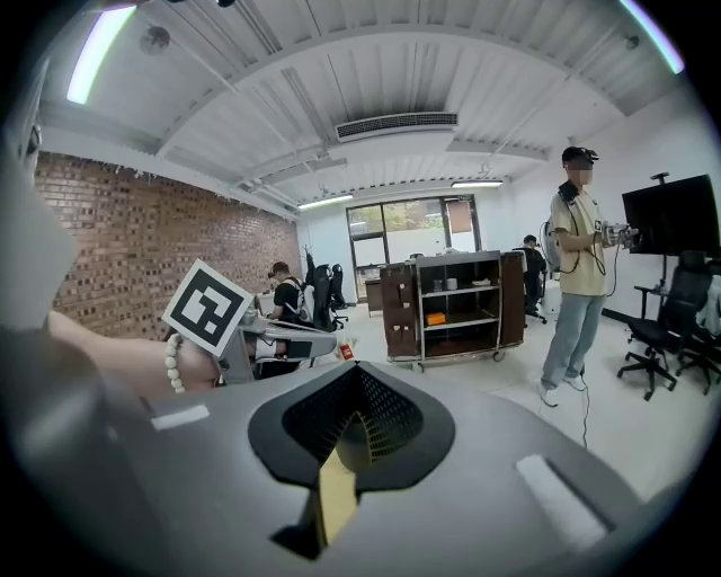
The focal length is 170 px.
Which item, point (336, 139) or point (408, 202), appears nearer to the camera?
point (336, 139)

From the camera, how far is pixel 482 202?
3712 millimetres

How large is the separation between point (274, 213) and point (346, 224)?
1.840m

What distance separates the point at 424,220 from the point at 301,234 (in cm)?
338.3

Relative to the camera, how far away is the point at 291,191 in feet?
11.268

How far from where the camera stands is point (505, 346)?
131.6 cm

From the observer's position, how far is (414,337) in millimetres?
1453

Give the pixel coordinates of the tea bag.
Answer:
(346, 353)

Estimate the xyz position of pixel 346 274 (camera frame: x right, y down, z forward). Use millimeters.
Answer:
(-376, -302, 4568)

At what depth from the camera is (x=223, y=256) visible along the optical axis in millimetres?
2136

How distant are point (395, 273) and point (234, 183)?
302.4cm

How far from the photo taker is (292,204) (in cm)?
347.5

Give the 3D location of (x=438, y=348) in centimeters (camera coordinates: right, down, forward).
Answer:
(79.8, 64.4, 158.4)

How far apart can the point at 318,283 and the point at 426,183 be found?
377.9cm

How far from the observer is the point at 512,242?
3275 millimetres

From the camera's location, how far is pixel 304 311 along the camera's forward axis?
1824 mm

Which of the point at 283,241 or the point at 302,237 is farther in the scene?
the point at 302,237

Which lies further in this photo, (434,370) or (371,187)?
(371,187)
